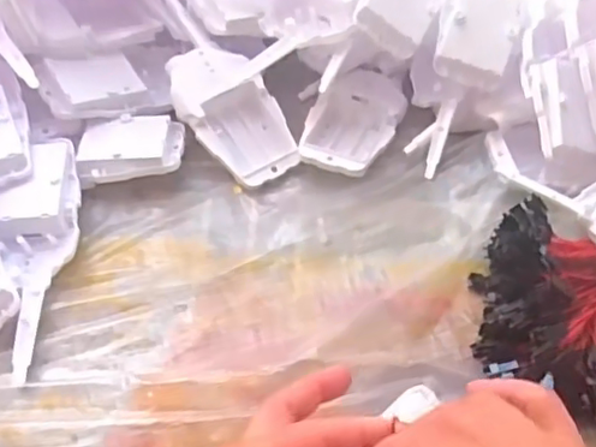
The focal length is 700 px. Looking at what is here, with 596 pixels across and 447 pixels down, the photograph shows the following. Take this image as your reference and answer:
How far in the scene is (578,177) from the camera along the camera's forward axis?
1.540ft

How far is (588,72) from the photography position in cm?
44.8

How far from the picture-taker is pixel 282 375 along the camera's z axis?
0.38 m

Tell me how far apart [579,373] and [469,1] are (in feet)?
0.83

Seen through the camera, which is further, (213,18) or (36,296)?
(213,18)

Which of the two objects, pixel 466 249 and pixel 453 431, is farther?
pixel 466 249

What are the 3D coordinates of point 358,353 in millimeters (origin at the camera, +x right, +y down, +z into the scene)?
(35, 74, 398)

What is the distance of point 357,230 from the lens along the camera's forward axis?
18.10 inches

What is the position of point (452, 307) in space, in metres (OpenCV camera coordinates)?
(0.094, 0.051, 0.424)

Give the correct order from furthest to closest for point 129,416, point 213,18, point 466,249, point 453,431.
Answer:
1. point 213,18
2. point 466,249
3. point 129,416
4. point 453,431

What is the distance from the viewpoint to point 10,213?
0.44m

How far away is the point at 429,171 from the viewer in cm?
48.2

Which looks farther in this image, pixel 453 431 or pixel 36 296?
pixel 36 296

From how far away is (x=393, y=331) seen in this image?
1.348 ft

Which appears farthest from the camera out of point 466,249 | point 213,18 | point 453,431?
point 213,18

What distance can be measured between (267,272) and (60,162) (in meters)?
0.15

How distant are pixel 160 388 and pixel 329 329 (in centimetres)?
10.2

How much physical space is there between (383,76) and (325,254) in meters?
0.16

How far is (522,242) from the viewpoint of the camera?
0.40 metres

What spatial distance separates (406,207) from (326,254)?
6.7cm

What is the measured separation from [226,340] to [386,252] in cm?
11.7

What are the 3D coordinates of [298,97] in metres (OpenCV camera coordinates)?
(0.001, -0.095, 0.537)

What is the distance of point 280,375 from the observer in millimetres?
377
